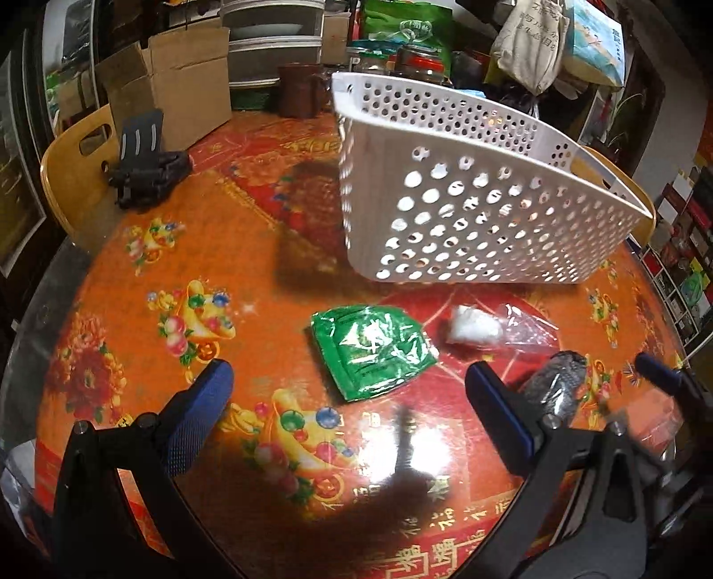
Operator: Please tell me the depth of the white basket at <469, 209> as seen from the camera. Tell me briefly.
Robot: 13.4 centimetres.
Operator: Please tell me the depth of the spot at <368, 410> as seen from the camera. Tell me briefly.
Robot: 14.6 centimetres.
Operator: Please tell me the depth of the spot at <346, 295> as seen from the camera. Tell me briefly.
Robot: 19.7 centimetres.
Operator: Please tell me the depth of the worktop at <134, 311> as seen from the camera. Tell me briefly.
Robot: 16.5 centimetres.
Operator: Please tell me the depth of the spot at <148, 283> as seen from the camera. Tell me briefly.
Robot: 18.3 centimetres.
